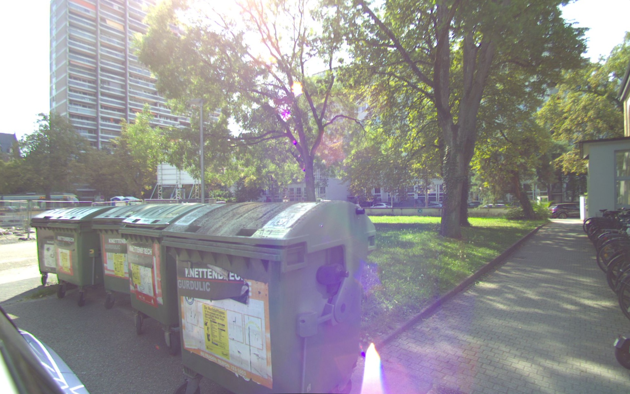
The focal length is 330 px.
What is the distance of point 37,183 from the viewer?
40.6m

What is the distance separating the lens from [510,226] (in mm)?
15371

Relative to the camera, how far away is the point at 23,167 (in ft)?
123

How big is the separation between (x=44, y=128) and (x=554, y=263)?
1966 inches

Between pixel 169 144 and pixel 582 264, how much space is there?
46.4ft

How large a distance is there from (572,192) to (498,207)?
31440 millimetres

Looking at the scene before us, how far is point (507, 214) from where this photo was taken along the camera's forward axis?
74.5 ft

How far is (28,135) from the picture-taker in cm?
3770

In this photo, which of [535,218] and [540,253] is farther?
[535,218]

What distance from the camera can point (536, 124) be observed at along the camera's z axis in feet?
56.5

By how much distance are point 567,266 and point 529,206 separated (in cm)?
1681

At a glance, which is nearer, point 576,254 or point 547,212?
point 576,254

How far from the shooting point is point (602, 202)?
1323 centimetres

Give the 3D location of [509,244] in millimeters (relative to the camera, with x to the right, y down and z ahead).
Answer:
(5779, 1359, 9509)

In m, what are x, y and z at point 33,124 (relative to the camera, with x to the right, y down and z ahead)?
(-33.40, -8.38, 39.56)

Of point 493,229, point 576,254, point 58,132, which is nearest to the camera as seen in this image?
point 576,254

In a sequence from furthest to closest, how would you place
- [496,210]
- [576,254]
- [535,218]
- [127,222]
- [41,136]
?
[41,136], [496,210], [535,218], [576,254], [127,222]

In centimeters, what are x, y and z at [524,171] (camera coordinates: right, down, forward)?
(1468, -165, 2243)

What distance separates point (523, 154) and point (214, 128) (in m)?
16.8

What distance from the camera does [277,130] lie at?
16.6 m

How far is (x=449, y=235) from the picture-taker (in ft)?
33.4

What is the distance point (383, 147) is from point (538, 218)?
1096 cm

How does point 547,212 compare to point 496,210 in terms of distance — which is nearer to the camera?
point 547,212
